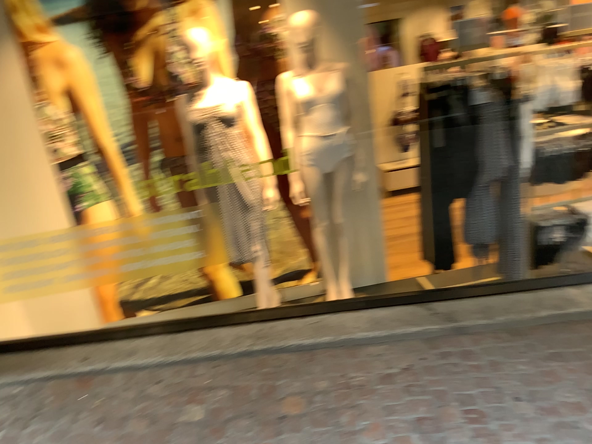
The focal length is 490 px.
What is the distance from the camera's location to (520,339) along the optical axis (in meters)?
2.43

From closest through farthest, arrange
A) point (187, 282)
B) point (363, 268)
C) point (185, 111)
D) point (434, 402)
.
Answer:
point (434, 402)
point (185, 111)
point (187, 282)
point (363, 268)

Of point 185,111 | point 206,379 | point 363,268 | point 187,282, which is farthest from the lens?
point 363,268

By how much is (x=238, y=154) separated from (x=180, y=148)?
13.4 inches

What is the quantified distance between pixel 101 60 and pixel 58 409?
1855 millimetres

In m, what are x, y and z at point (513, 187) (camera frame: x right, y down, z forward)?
(1.35, -0.21, 2.97)

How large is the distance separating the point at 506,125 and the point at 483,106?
0.73 ft

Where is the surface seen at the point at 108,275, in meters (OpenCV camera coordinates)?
(-0.92, 0.27, 2.47)

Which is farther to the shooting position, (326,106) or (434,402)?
(326,106)

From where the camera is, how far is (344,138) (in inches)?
122

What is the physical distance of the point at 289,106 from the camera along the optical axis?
2742mm

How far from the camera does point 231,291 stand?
9.39ft

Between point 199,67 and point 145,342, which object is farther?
point 199,67

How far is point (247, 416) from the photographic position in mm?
2023

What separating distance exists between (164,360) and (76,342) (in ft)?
1.58

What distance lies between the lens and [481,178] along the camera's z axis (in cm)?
283

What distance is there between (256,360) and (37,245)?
125 cm

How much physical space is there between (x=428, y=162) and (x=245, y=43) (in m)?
1.26

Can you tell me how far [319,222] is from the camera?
317 centimetres

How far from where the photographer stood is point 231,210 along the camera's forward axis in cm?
293

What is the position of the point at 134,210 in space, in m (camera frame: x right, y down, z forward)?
(-0.77, -0.06, 2.41)

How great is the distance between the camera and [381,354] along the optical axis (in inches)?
93.8
